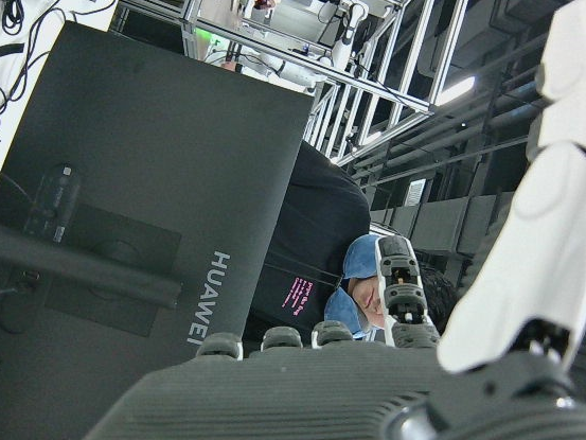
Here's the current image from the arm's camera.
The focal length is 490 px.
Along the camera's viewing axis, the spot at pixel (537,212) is 78 mm out.
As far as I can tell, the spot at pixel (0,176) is 560 mm from the camera.
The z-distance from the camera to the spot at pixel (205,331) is 560 mm.
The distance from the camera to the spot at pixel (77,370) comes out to 549 mm.
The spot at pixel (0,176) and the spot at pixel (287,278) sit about 803 mm from each other.
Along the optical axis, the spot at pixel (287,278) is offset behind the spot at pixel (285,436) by 1197 mm.
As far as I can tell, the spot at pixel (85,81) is 582 mm from the camera.
